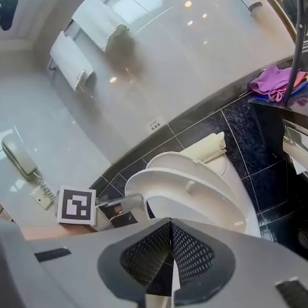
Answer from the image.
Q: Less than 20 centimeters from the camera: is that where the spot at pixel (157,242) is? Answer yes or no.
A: yes
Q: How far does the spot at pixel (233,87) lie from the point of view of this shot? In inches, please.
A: around 13.5 inches
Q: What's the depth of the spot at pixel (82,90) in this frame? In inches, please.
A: around 21.5 inches
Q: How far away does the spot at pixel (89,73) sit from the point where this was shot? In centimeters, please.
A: around 44.6 centimeters
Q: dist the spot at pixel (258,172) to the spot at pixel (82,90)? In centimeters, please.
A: around 105.3 centimeters
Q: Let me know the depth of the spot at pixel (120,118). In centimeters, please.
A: around 55.9 centimeters
